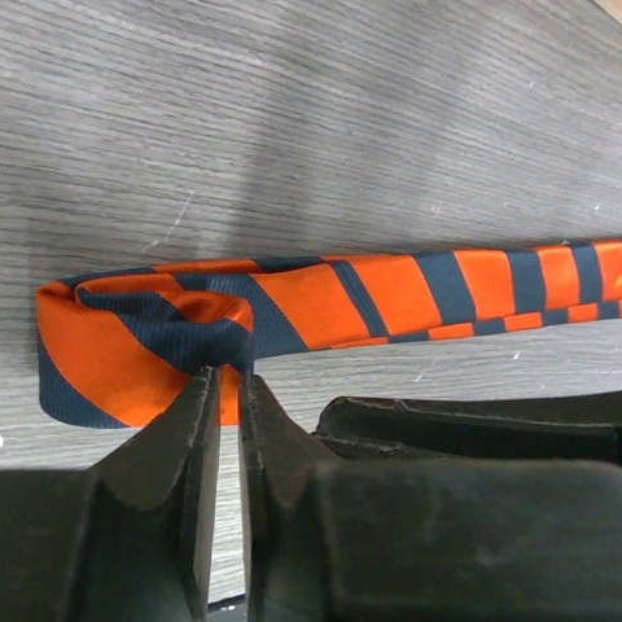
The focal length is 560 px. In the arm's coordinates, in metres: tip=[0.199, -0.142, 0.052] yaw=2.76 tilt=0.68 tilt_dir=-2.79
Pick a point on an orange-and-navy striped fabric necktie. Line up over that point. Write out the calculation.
Orange-and-navy striped fabric necktie: at (138, 324)
Where the gripper would land: (219, 374)
Error right in the picture ≈ -0.018 m
Error up in the picture ≈ 0.014 m
Picture right, in the arm's axes = (cos(yaw), sin(yaw)) = (cos(2.76), sin(2.76)) = (-0.928, 0.372)
Picture up, in the arm's axes = (-sin(yaw), cos(yaw)) = (-0.372, -0.928)
Move = error right × picture right + error up × picture up = -0.018 × (-0.928, 0.372) + 0.014 × (-0.372, -0.928) = (0.011, -0.020) m
Target = tip + move = (0.199, -0.142) + (0.011, -0.020) = (0.210, -0.162) m
Distance to move = √(0.011² + (-0.020)²) = 0.023 m
Lined up to begin with (within 0.02 m)? 0.023 ≥ 0.02, so no
